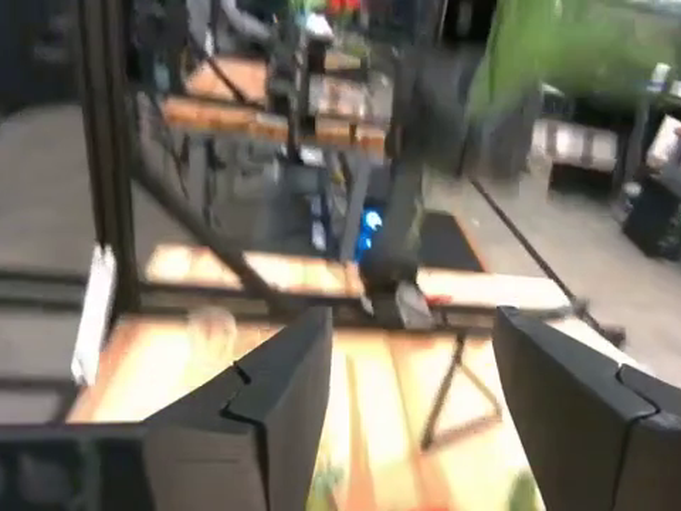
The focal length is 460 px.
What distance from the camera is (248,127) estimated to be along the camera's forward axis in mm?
1473

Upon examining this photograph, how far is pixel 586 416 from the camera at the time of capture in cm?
6.5

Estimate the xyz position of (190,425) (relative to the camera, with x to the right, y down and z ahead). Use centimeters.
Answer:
(-1.9, 2.1, 6.0)

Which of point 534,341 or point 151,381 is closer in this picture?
point 534,341

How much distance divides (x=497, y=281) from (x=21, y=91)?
358.0cm

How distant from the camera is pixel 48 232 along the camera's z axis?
2.18m

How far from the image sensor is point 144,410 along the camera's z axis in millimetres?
525

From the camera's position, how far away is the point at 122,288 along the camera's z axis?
2.037ft

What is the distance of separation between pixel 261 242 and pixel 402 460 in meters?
1.81

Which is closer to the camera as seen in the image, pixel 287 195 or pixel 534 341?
pixel 534 341

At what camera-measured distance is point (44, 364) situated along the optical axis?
562 millimetres

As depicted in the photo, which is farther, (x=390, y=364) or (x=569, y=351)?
(x=390, y=364)

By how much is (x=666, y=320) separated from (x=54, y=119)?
4.09 m

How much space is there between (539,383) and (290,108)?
1.60m

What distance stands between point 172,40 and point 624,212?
3.36 meters

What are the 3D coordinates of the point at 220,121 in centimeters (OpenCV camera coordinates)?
(-36.8, -41.6, 146.1)

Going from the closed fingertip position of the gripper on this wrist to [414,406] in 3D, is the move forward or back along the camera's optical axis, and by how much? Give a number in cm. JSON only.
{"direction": "forward", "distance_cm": 47.5}

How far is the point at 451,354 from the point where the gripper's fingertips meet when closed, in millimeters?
602

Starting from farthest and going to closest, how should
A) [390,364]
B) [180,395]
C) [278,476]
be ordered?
[390,364] → [180,395] → [278,476]

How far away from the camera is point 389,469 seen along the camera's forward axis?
1.648ft

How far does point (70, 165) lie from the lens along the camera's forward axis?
2784mm

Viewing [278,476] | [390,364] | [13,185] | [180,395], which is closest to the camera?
[278,476]

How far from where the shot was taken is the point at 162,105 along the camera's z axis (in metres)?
1.48

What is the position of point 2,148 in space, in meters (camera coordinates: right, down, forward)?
(-1.954, -0.622, 2.825)

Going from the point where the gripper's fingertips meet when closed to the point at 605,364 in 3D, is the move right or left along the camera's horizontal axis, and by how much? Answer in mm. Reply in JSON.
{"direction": "right", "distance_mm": 22}

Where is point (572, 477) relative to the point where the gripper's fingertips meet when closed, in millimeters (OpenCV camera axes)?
(17, 18, -38)

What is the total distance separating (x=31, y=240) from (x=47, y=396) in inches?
74.75
